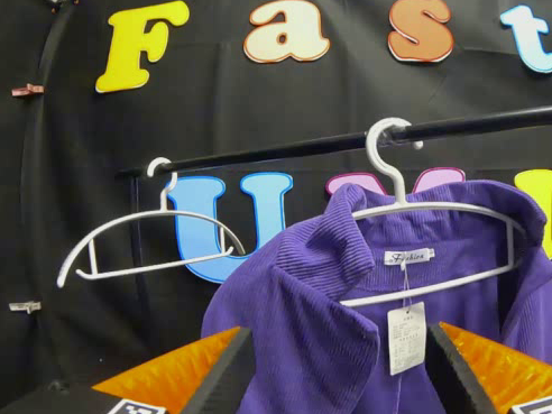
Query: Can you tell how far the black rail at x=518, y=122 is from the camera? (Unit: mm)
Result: Around 256 millimeters.
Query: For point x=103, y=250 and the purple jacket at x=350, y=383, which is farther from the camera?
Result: Point x=103, y=250 is further.
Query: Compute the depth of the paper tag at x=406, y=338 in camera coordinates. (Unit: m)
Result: The depth is 0.35 meters.
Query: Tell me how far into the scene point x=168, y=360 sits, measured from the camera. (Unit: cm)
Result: Point x=168, y=360 sits about 13 centimeters away.
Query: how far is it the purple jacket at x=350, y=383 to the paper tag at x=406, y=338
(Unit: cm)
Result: Estimated: 9 centimeters.
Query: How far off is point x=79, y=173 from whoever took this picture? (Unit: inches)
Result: Depth: 38 inches.
